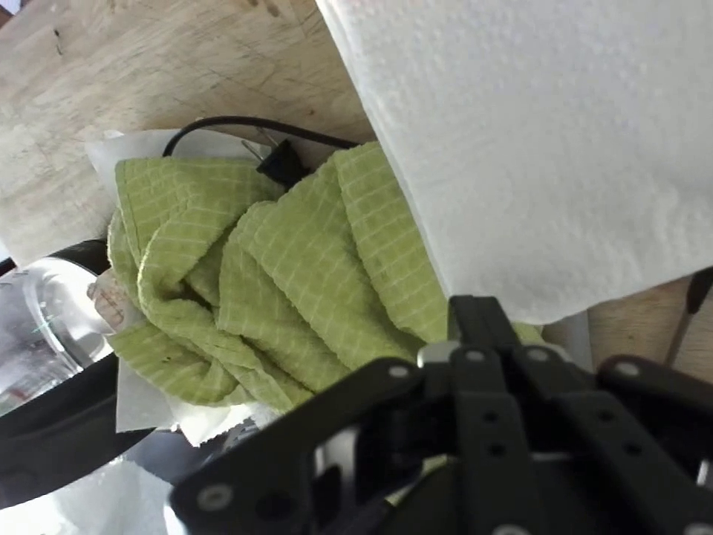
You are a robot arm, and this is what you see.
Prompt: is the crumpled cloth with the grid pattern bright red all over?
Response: No, the crumpled cloth with the grid pattern is green.

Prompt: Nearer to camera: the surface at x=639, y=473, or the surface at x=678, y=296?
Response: the surface at x=639, y=473

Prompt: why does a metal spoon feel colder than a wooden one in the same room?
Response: Metal conducts heat away from your hand faster than wood does.

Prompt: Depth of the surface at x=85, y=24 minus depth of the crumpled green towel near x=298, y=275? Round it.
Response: 3 in

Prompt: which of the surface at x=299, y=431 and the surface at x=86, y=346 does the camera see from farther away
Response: the surface at x=86, y=346

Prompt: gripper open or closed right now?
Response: Looks closed

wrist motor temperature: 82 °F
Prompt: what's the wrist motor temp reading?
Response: 82 °F

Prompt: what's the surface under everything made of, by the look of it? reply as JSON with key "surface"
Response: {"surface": "wood"}

